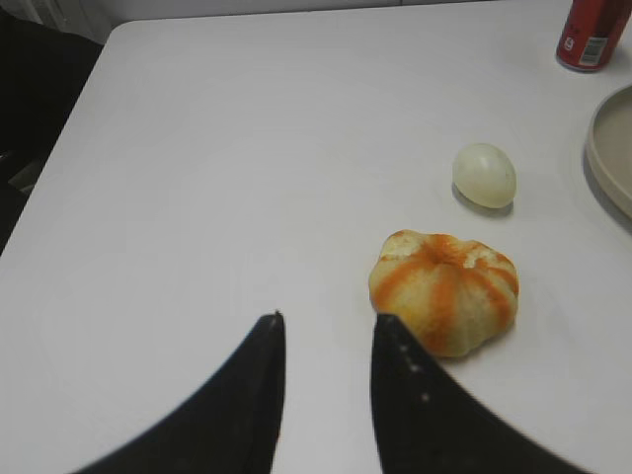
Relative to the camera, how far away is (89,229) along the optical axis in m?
0.411

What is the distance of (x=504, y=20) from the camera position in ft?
1.850

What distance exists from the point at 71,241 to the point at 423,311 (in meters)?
0.292

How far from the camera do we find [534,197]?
395 mm

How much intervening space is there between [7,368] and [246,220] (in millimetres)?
198

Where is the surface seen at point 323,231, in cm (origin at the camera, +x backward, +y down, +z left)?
(-39.0, 0.9, -0.6)

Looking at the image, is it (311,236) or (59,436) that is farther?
(311,236)

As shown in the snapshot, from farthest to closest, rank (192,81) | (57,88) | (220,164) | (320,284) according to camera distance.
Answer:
(57,88) → (192,81) → (220,164) → (320,284)

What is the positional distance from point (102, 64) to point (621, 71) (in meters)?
0.560

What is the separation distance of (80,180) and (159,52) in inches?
8.12

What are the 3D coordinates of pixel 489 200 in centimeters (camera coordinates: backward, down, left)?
(-37.2, -1.5, -13.2)

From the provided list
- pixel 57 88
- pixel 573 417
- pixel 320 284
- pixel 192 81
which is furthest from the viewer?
pixel 57 88

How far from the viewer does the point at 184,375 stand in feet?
1.074

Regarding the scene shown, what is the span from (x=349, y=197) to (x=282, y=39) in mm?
262

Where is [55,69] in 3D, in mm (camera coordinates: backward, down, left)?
(-685, -211, 363)

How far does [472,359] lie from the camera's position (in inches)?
12.36

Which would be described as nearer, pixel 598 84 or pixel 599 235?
pixel 599 235

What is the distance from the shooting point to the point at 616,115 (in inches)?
16.87

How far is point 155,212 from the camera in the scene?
0.416m

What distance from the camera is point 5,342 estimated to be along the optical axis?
355 millimetres

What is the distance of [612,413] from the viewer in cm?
29.2

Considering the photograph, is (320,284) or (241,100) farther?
(241,100)

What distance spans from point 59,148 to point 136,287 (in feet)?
0.657
